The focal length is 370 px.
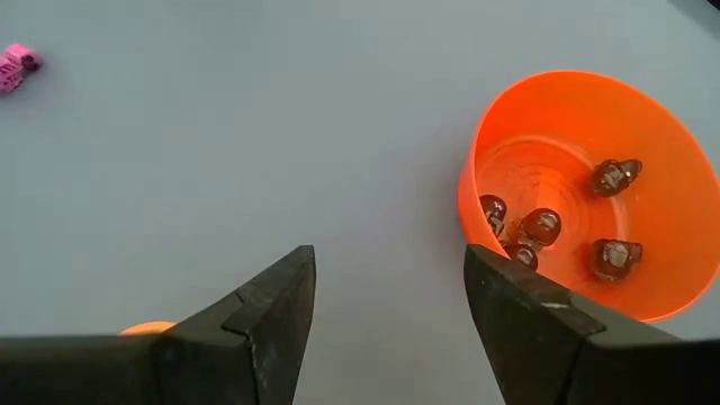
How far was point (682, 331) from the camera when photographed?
7.31 inches

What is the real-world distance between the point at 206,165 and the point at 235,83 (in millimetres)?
53

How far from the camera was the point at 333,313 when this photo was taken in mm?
176

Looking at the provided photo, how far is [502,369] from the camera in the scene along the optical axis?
0.296 feet

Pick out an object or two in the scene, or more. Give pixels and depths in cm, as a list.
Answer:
- orange bowl [585,192]: 20.3 cm

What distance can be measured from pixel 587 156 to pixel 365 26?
154 millimetres

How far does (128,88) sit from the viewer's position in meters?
0.204

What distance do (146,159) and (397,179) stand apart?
0.134 meters

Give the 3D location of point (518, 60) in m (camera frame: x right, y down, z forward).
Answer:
(0.101, -0.090, 0.230)

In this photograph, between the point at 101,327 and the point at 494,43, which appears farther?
the point at 494,43

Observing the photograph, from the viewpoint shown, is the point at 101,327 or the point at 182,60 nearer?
the point at 101,327

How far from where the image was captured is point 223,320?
6.1 centimetres

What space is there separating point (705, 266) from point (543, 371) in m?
0.139

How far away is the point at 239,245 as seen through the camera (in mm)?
182

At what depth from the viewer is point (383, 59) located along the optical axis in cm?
22.3

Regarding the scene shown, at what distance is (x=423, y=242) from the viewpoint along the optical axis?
7.46 inches

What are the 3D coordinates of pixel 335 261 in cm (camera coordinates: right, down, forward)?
(-1.1, 3.0, 18.3)
